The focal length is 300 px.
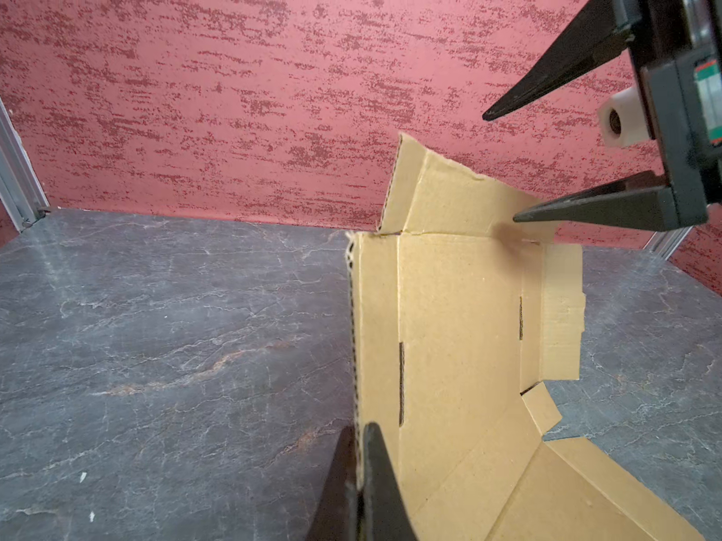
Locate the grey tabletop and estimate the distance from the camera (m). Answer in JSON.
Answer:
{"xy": [140, 328], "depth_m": 0.318}

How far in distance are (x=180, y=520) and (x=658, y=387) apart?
0.492 m

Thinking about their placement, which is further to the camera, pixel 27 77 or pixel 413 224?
pixel 27 77

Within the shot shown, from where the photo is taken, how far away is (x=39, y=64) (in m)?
0.395

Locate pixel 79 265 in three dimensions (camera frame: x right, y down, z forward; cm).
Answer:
(-35.2, -0.6, 37.8)

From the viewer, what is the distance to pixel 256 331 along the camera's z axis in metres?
0.338

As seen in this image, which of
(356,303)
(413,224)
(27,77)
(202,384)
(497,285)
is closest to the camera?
(356,303)

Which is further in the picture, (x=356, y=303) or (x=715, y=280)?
(x=715, y=280)

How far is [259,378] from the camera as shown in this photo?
0.962 feet

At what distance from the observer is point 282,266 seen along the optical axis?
434mm

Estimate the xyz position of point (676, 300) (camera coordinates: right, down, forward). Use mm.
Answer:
(525, 47, 510)

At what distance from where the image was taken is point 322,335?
34.6 cm

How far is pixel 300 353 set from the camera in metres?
0.322

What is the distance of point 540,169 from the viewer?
1.812ft

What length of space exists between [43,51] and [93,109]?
2.78 inches

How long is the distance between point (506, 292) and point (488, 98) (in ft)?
1.253

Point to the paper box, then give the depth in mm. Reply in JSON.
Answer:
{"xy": [460, 328], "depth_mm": 172}

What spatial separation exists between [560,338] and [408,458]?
200mm

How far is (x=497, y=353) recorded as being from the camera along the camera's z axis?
0.686ft
